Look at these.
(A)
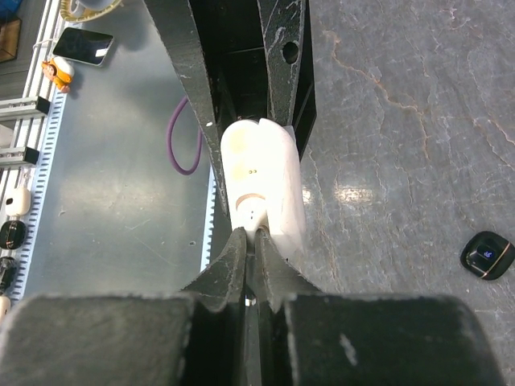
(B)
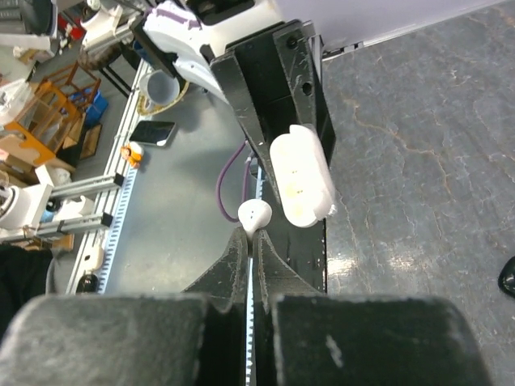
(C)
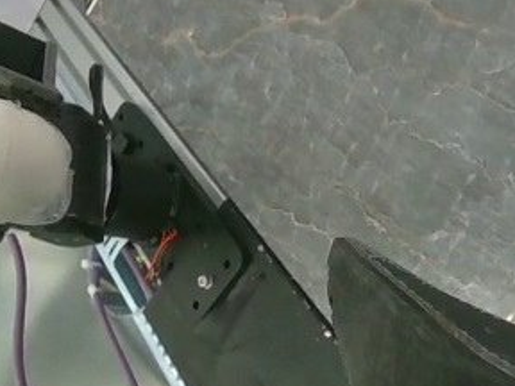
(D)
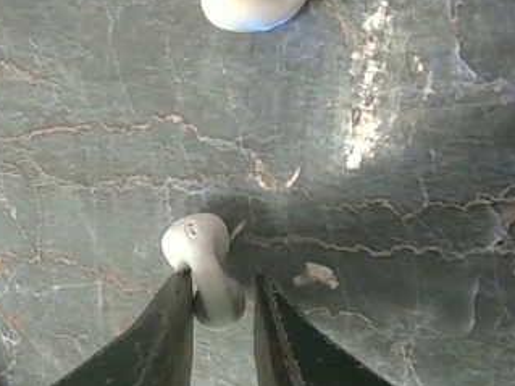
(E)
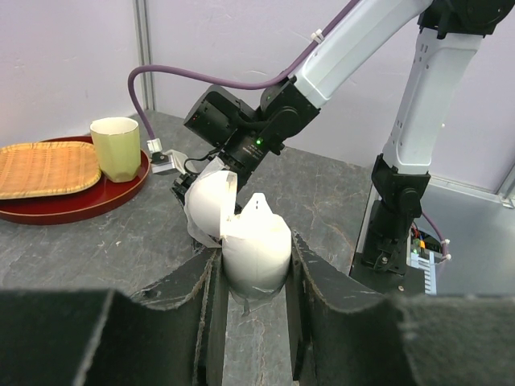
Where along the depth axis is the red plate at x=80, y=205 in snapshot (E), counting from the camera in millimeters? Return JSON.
{"answer_mm": 554}
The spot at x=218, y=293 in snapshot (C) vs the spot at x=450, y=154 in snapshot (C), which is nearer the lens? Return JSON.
{"answer": "spot at x=450, y=154 in snapshot (C)"}
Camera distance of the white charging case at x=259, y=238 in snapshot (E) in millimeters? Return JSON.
{"answer_mm": 99}
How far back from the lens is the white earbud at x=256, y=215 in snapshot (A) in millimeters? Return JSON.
{"answer_mm": 146}
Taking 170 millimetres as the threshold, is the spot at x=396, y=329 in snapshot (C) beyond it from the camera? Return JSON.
{"answer": false}
